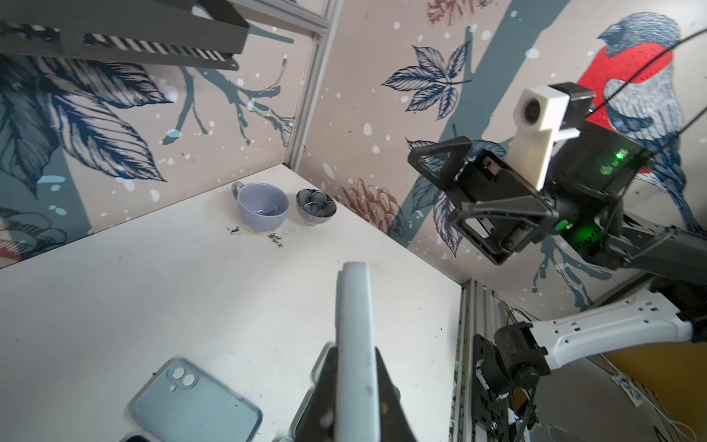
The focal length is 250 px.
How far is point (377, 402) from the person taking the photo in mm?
66

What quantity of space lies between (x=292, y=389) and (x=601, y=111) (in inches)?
30.62

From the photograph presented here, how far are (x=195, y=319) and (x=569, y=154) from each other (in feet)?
1.844

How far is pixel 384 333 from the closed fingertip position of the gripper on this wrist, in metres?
0.476

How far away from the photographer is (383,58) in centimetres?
66.7

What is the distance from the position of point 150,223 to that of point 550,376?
3.199 feet

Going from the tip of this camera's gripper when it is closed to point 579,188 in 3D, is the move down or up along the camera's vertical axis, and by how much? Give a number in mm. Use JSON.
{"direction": "up", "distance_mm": 78}

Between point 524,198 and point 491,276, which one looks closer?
point 524,198

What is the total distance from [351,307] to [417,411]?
18.75 inches

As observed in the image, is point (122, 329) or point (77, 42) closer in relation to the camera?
point (77, 42)

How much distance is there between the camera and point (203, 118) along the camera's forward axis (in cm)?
55.4

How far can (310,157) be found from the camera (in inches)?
35.19

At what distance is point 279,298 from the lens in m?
0.497

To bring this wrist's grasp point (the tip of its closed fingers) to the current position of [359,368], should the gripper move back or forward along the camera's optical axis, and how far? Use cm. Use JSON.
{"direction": "back", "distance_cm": 2.7}

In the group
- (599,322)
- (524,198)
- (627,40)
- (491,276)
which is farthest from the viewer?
(491,276)

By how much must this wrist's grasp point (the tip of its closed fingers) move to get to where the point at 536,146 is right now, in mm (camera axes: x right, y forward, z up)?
(175, 141, 111)

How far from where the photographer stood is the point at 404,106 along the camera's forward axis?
685 mm

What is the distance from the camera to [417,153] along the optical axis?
0.285 m

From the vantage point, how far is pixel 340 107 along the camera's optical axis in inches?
30.40

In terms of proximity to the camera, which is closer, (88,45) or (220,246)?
(88,45)

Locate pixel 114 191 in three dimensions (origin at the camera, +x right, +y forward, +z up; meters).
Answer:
(-0.446, 0.466, 0.042)

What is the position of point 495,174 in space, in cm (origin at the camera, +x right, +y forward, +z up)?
(15.5, 26.9, 4.1)

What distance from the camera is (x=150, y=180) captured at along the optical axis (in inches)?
20.34

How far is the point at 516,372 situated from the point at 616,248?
0.927 ft

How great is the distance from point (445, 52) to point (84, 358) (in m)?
0.836

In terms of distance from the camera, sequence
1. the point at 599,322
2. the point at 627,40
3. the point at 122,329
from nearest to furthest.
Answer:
the point at 122,329, the point at 599,322, the point at 627,40

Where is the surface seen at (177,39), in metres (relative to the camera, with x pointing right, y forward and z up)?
(-0.198, 0.281, 0.186)
